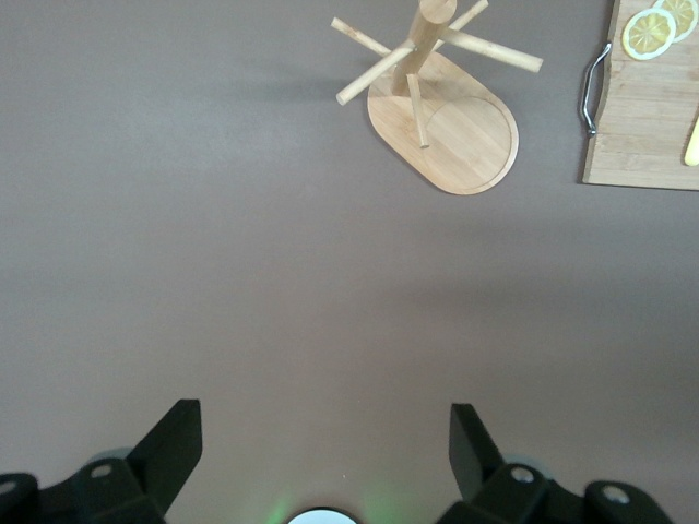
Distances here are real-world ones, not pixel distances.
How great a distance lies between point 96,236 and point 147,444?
584 mm

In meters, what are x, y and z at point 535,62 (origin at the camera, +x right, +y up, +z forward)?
(0.128, 0.143, 0.294)

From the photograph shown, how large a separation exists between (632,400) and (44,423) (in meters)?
0.930

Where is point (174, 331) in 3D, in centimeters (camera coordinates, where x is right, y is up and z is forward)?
(-26.9, -9.8, 63.6)

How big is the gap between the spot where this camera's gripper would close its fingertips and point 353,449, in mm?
562

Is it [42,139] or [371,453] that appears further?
[371,453]

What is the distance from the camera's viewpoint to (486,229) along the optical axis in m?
0.598

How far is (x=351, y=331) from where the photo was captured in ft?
2.074

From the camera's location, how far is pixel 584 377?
0.644 metres

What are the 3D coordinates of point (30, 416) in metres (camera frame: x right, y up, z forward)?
(-0.515, -0.239, 0.669)

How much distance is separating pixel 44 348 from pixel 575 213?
0.812m

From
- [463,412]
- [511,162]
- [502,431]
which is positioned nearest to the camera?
[463,412]

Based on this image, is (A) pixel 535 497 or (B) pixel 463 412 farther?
(B) pixel 463 412

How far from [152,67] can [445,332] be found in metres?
0.546

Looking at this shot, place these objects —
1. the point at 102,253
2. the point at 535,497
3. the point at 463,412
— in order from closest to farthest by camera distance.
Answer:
the point at 535,497 < the point at 463,412 < the point at 102,253

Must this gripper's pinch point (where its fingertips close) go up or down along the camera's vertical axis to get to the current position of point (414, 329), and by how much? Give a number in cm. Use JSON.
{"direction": "down", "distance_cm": 3.1}

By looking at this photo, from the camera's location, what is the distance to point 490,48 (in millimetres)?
302

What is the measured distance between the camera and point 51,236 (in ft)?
1.985

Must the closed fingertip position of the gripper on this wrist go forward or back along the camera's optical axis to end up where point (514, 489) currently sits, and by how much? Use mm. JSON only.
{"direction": "back", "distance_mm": 65}

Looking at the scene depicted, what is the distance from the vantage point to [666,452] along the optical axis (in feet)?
2.200

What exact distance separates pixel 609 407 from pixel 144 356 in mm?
725

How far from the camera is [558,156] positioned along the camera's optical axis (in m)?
0.575

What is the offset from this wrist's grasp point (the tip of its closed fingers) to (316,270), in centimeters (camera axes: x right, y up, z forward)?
(-4.3, 5.7, 44.8)

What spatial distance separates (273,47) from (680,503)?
3.086 ft

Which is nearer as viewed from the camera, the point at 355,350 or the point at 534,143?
the point at 534,143

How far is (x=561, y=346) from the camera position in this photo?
2.080 ft

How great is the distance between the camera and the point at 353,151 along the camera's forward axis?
57.6 cm
